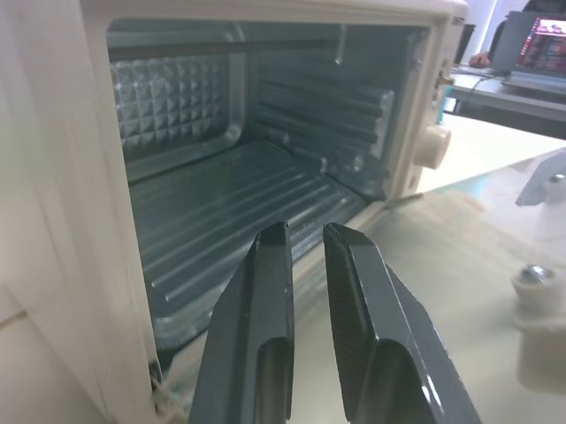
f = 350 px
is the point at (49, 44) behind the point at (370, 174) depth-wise No
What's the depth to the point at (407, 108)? Maybe 11.3 in.
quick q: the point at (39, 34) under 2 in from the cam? No
